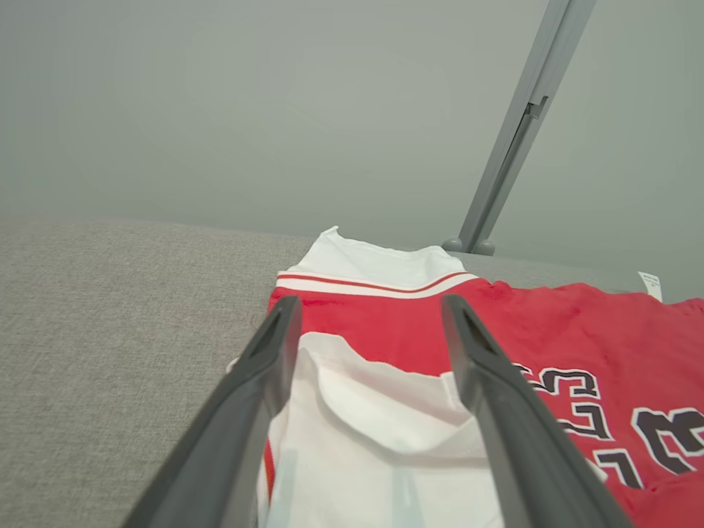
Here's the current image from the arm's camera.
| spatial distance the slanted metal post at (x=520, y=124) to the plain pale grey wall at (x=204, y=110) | 0.483m. |
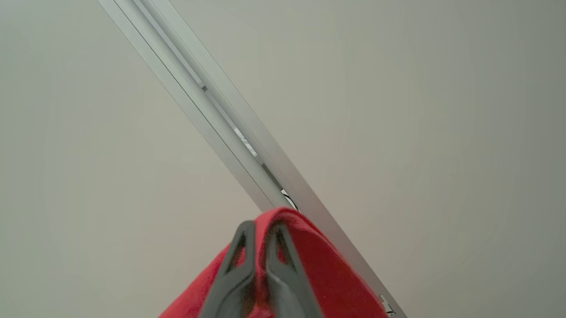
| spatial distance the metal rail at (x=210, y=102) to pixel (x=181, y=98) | 0.040m. |
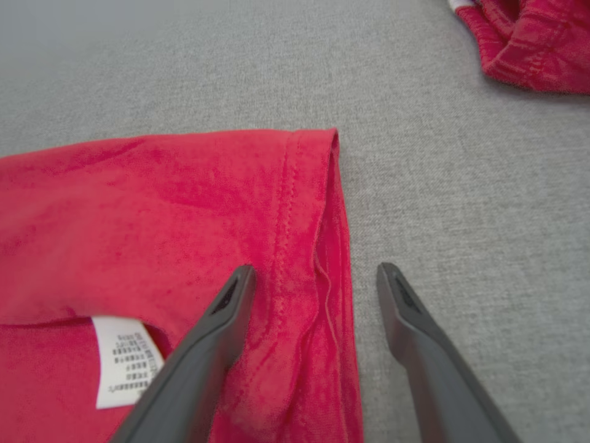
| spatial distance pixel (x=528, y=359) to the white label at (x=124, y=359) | 0.124m. |
